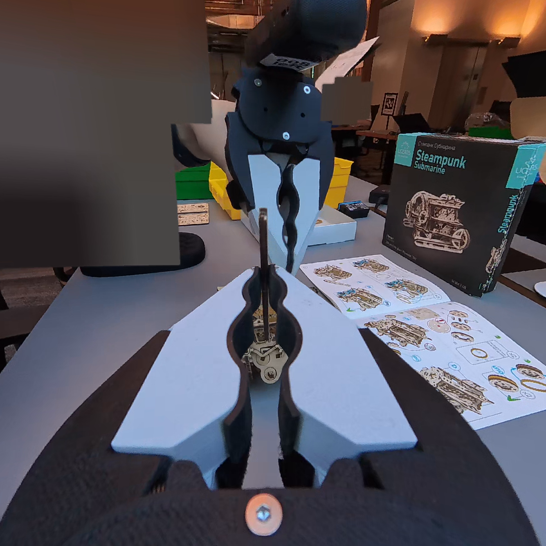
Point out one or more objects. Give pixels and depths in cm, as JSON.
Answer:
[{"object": "model", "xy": [265, 359], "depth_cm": 24.3}, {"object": "kit box", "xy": [458, 212], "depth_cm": 39.5}]

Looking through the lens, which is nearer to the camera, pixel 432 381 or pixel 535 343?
pixel 432 381

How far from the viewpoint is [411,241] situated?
48.2 cm

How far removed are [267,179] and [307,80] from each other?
85 millimetres

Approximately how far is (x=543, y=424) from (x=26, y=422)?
39.2cm

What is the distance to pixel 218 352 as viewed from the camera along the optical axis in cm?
8.5

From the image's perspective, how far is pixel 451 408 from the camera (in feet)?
0.230

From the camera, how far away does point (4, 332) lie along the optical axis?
1.669 feet

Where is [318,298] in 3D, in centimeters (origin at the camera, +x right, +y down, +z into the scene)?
(1.6, 0.9, 10.9)

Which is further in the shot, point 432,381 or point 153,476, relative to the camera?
point 432,381

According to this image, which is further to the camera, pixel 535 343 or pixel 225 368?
pixel 535 343

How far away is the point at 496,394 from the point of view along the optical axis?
10.04 inches

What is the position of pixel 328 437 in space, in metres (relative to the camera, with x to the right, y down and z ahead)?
(0.012, 0.035, 0.064)

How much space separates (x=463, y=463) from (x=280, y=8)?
0.233 meters

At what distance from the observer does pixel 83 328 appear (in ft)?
1.125

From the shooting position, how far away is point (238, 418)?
0.069 meters

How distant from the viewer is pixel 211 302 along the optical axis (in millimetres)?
107

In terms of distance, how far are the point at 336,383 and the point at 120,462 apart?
0.049 metres
